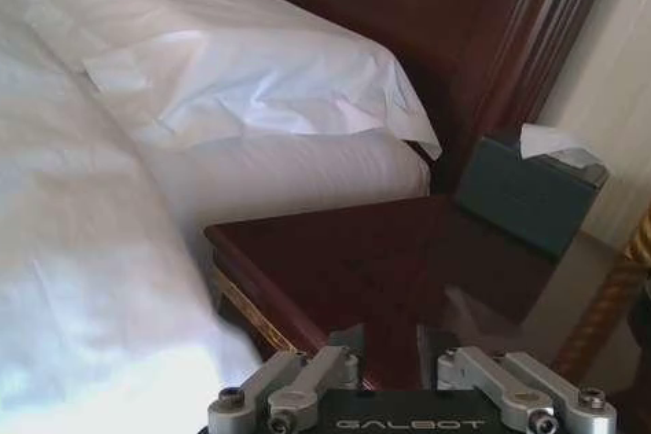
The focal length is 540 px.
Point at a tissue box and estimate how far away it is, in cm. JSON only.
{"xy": [539, 198], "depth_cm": 52.0}
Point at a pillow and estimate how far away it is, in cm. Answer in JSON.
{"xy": [197, 58], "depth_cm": 53.4}
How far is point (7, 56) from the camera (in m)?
0.537
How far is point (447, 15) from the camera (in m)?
0.811
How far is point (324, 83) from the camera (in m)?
0.670
